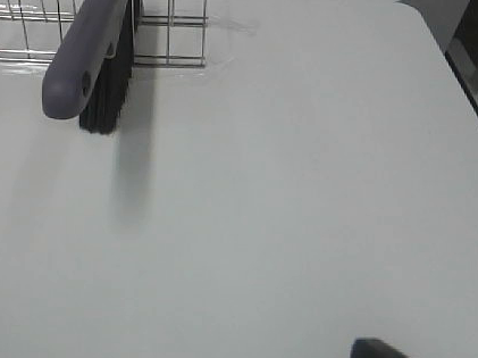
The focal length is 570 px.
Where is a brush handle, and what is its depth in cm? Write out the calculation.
Pixel: (92, 36)
Opposite edges: (66, 36), (106, 57)
Span in pixels = √((106 - 66)² + (57 - 36)²) = 45 px
Actual span ≈ 3.3 cm
Distance = focal length · actual span / span in pixels = 570 · 3.3 / 45 = 41.8 cm
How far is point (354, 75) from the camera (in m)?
0.585
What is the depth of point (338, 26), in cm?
64.5
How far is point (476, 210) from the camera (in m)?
0.466
